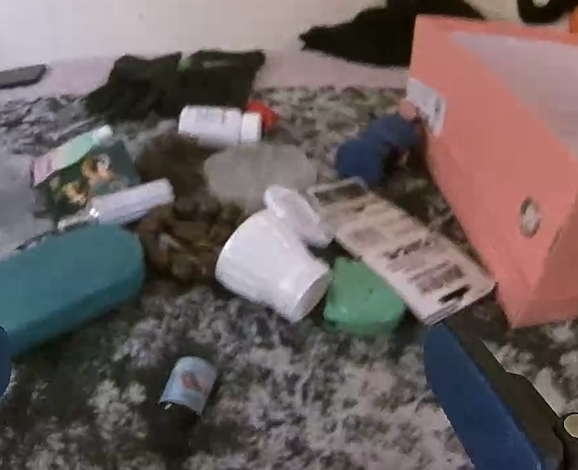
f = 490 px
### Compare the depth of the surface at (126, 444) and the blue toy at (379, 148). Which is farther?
the blue toy at (379, 148)

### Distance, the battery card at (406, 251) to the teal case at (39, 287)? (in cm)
I'd say 25.0 cm.

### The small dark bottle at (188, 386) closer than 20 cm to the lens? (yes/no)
no

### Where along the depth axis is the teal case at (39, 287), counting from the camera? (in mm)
It's 277 mm away.

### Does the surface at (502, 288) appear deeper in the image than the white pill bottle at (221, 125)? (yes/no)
no

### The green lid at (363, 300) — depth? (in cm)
31.2 cm, roughly.

